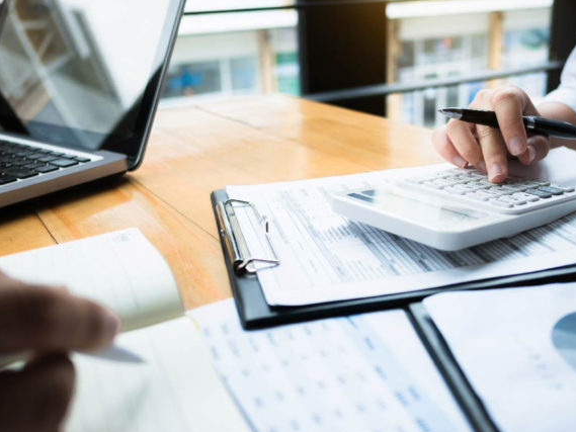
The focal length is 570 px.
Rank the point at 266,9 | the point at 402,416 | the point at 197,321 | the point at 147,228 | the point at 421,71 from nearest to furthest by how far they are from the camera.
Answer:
the point at 402,416
the point at 197,321
the point at 147,228
the point at 266,9
the point at 421,71

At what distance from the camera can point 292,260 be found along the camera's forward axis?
13.8 inches

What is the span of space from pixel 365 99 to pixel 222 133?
89 cm

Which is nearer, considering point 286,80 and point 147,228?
point 147,228

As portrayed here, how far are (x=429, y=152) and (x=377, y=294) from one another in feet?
1.20

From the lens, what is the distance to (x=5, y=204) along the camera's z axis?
1.59 ft

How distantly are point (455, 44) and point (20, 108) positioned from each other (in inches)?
169

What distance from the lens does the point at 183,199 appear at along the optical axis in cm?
53

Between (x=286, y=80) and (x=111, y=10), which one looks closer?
(x=111, y=10)

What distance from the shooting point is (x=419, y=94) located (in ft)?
6.00

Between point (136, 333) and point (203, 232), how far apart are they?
175 mm

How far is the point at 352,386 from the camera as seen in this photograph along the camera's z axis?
239mm

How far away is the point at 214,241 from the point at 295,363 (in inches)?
7.2

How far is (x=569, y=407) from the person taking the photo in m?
0.21

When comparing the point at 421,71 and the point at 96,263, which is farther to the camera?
the point at 421,71

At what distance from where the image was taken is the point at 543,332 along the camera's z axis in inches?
10.1

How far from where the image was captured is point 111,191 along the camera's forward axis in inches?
22.0

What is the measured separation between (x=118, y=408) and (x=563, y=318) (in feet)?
0.67

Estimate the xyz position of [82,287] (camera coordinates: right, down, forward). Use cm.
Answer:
(-11, 4, 31)

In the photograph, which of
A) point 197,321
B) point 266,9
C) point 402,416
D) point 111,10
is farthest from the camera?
point 266,9

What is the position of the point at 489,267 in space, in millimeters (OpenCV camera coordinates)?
(118, 30, 330)

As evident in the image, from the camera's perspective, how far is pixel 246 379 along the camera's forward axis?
0.25 metres

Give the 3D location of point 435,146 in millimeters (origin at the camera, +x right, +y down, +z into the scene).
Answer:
(141, -67, 539)
